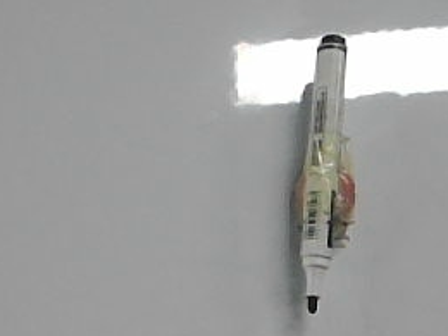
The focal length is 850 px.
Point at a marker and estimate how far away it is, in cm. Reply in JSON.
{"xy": [326, 185], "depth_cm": 39.9}
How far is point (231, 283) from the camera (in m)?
0.414
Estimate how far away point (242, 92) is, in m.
0.438
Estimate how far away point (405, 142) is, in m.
0.433
